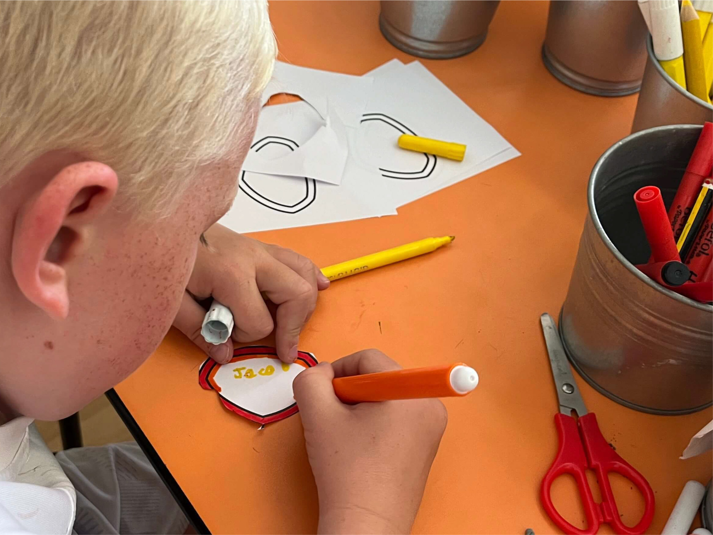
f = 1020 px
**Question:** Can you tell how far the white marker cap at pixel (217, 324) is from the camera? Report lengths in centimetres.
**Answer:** Around 75.9 centimetres

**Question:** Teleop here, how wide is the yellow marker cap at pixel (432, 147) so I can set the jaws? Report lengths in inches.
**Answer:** Around 0.5 inches

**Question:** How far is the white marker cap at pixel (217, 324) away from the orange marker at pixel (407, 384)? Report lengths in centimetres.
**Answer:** Around 17.6 centimetres

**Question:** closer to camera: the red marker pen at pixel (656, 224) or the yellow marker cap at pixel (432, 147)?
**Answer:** The red marker pen

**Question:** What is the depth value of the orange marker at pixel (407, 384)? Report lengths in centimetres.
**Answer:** Around 65.2 centimetres

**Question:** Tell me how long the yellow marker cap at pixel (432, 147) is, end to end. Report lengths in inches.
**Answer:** Around 2.4 inches

